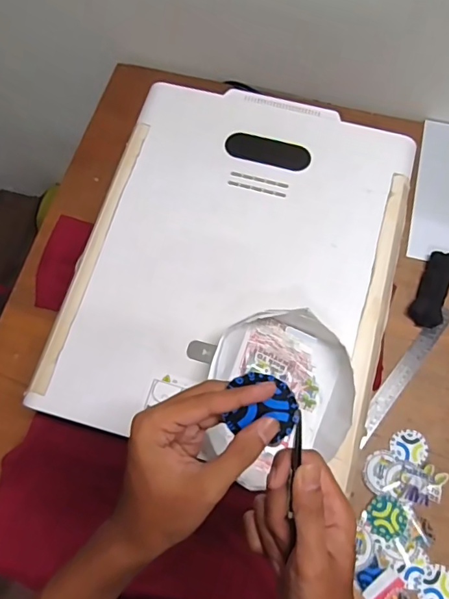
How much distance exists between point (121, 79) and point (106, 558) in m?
0.894

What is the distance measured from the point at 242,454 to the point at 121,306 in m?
0.346

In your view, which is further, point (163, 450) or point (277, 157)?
point (277, 157)

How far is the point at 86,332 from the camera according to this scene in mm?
602

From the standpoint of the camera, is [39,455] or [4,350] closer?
[39,455]

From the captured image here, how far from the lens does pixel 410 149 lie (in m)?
0.675

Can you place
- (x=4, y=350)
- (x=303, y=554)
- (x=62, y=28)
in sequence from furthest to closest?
1. (x=62, y=28)
2. (x=4, y=350)
3. (x=303, y=554)

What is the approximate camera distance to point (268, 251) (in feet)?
2.071

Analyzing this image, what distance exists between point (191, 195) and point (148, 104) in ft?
0.568

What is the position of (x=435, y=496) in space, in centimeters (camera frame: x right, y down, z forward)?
(30.2, 28.0, 67.5)

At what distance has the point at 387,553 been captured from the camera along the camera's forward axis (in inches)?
25.74

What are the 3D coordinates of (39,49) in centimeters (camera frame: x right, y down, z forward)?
(-74.1, -99.7, 188.8)

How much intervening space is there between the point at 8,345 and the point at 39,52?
161.0 cm

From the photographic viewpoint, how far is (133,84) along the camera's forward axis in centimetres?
95.2

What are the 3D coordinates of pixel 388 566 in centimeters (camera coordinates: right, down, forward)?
(22.6, 36.7, 65.0)

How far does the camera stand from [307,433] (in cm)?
55.0

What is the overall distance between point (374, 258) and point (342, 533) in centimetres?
37.6

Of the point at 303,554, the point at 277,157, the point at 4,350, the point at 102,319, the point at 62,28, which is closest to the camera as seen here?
the point at 303,554

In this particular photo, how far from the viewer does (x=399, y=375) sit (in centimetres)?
74.0

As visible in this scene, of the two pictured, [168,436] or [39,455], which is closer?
[168,436]

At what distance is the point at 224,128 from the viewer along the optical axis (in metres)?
0.690

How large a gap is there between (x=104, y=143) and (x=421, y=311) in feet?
2.114

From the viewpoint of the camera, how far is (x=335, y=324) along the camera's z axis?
1.944 ft
